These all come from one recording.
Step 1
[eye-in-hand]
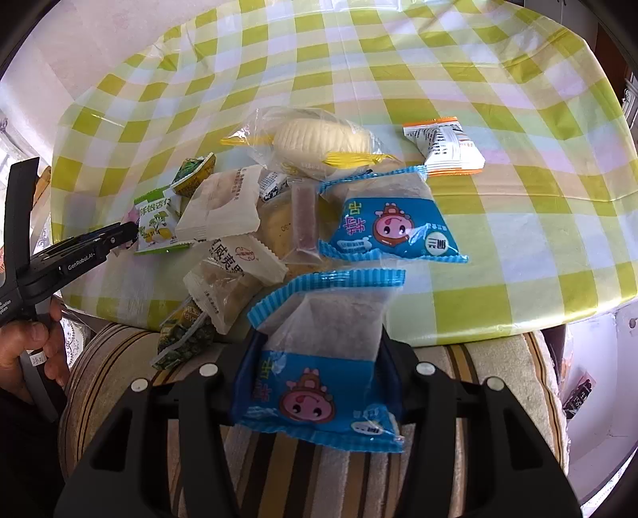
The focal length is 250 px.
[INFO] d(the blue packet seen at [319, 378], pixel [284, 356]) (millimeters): 16
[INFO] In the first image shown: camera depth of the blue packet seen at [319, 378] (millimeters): 80
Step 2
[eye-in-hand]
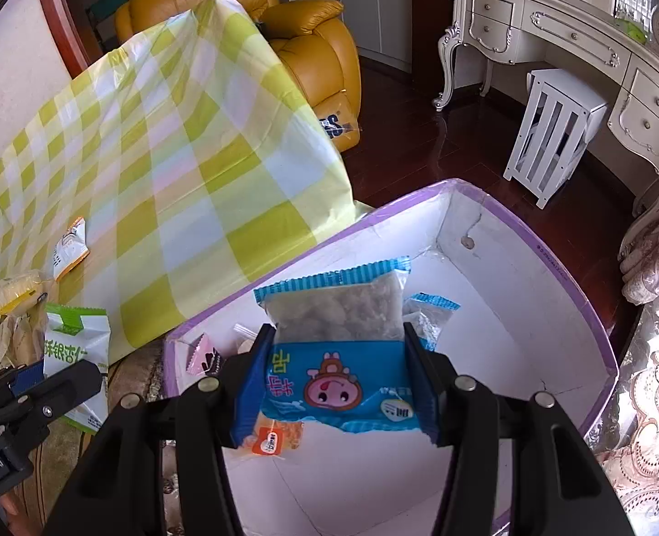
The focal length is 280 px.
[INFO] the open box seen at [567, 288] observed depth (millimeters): 173
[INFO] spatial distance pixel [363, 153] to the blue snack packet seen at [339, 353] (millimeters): 1162
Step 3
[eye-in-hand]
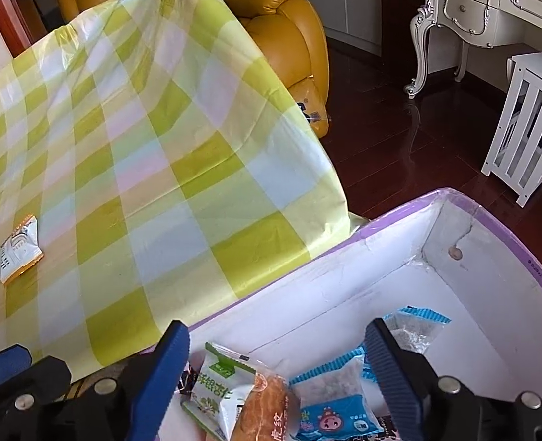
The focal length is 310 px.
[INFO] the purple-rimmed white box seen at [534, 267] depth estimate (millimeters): 180
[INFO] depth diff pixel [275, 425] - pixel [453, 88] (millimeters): -1178
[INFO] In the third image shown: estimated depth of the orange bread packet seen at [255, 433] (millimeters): 198
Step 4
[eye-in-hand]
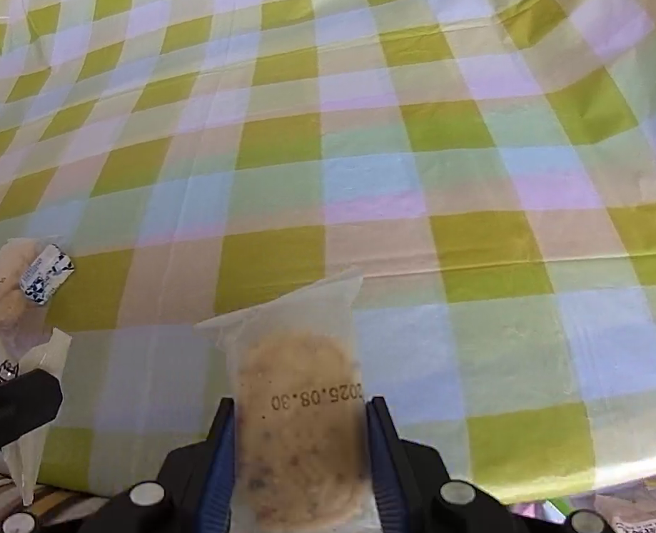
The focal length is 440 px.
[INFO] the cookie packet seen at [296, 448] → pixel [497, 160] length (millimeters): 222
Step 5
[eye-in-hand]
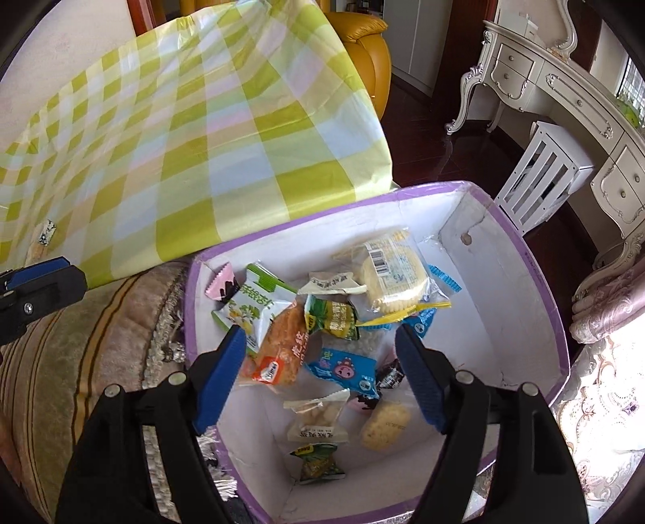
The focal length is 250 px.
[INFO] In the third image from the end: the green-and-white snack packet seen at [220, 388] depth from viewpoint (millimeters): 205
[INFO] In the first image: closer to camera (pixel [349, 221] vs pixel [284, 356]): pixel [284, 356]
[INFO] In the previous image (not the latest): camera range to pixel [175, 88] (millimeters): 365
